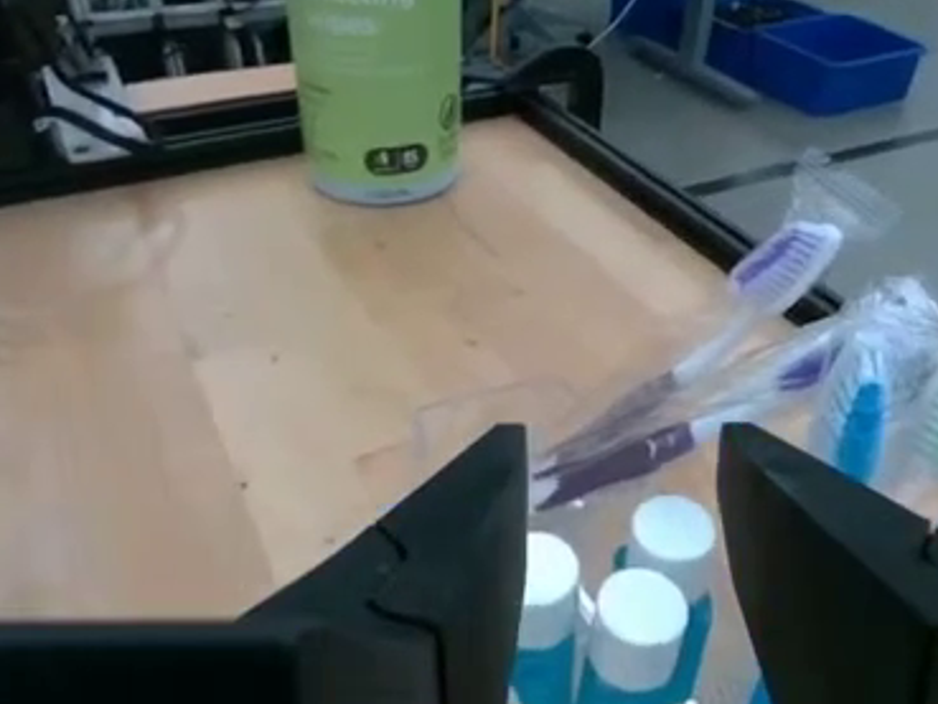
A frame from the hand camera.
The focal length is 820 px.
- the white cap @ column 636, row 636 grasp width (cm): 2.0
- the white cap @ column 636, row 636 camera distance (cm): 19.3
